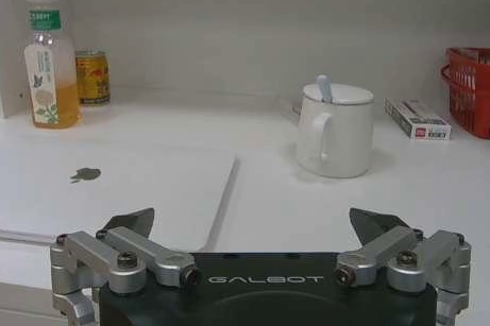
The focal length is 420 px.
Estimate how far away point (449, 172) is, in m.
0.514
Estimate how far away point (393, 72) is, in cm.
77.3
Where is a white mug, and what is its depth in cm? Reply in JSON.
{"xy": [334, 127], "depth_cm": 47.4}
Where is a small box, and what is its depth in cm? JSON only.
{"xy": [419, 122], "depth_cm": 62.3}
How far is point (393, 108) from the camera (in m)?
0.707
